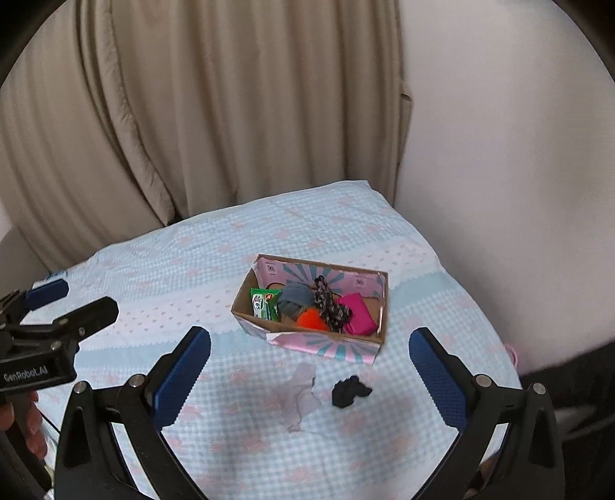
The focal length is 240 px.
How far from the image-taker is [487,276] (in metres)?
0.598

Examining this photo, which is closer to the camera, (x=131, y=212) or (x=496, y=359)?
(x=496, y=359)

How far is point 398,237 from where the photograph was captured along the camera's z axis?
72.1 cm

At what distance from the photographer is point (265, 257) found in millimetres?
569

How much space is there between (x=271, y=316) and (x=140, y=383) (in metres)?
0.451

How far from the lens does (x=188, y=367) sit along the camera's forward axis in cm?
8.4

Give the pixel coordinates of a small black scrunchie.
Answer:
(350,390)

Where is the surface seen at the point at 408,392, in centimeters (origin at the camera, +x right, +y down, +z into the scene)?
(20.1, 26.2, 39.4)

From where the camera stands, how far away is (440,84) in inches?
20.57

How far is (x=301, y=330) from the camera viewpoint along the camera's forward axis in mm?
427

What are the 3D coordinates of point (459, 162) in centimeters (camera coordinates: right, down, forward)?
(48.8, -32.5, 60.2)

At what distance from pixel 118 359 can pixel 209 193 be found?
720mm

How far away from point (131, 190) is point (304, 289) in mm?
825

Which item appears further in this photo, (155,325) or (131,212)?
(131,212)

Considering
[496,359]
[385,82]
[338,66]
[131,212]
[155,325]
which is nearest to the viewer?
[496,359]

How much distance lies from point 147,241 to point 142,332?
43.7 cm

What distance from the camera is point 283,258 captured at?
55.6cm

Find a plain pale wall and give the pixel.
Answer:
(500, 153)

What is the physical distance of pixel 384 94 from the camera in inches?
29.92
